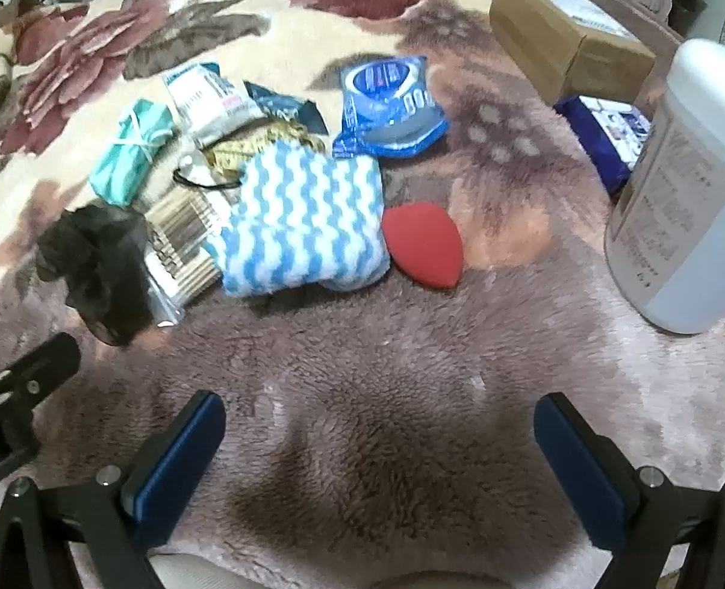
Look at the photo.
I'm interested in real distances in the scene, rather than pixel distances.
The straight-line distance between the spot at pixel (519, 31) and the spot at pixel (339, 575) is 0.439 m.
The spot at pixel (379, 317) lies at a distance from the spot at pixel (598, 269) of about 0.132 m.
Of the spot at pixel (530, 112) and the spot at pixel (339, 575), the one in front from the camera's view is the spot at pixel (339, 575).
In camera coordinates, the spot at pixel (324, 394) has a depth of 0.178 m.
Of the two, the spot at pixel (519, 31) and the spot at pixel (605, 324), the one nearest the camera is the spot at pixel (605, 324).
